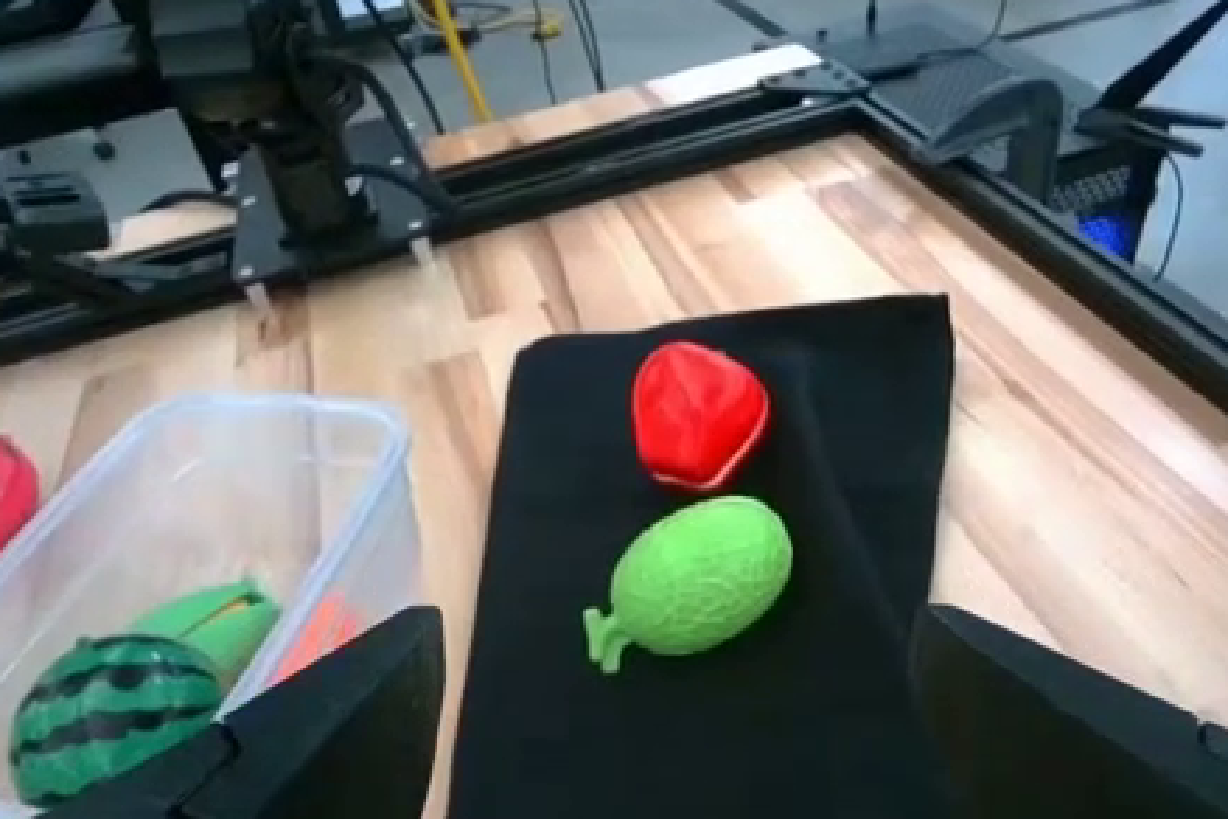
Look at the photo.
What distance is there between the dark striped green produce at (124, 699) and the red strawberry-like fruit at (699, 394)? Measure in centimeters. 23.1
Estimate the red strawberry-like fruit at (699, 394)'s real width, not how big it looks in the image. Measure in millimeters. 53
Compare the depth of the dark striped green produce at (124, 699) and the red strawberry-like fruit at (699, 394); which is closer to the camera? dark striped green produce
